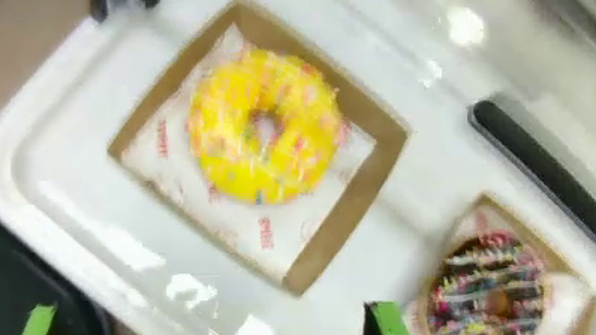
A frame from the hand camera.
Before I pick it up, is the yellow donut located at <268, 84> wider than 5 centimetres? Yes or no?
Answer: yes
